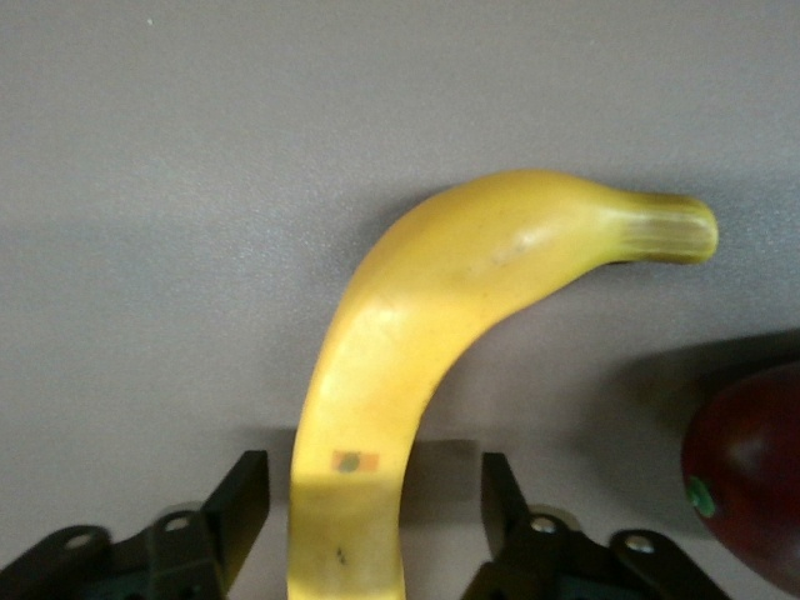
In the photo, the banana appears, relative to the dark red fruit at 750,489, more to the left.
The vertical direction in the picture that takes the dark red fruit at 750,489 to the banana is up.
